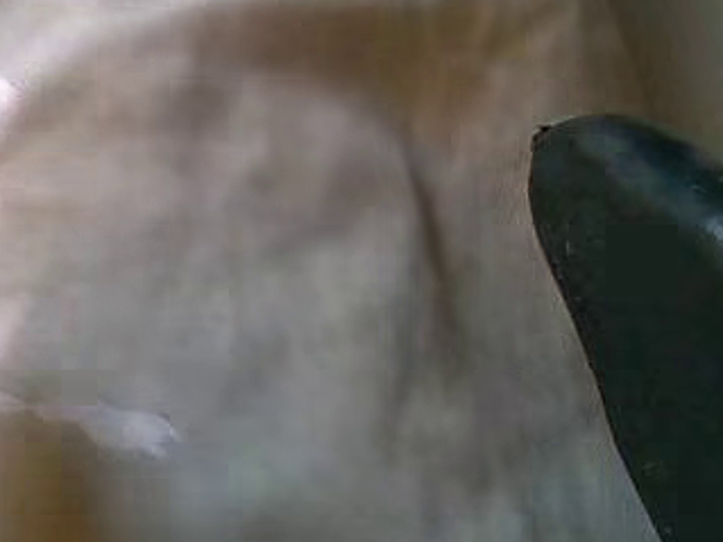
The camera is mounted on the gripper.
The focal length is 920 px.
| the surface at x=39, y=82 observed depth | 0.13 m |
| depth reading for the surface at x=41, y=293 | 0.12 m |
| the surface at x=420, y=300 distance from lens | 0.13 m |
